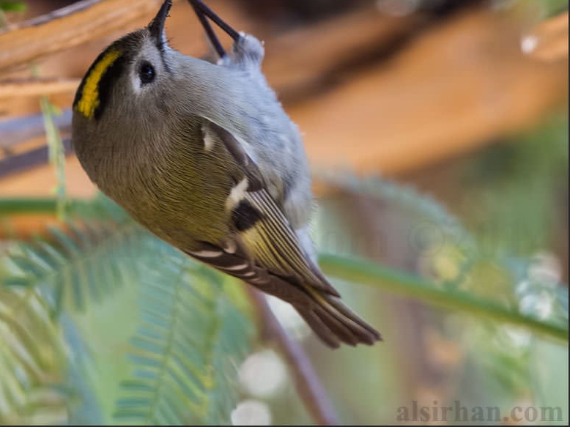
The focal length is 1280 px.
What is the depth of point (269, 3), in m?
0.387
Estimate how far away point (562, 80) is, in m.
0.387
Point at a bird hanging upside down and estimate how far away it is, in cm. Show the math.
Pixel: (210, 164)
Opposite edges: (113, 44), (354, 343)
Span in the image = sqrt((354 - 113)^2 + (343 - 44)^2) = 384 px
Physical span ≈ 7.9 cm
Distance from the camera = focal length * physical span / span in the image = 1280 * 7.9 / 384 = 26.3 cm
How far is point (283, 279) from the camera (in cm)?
26.8
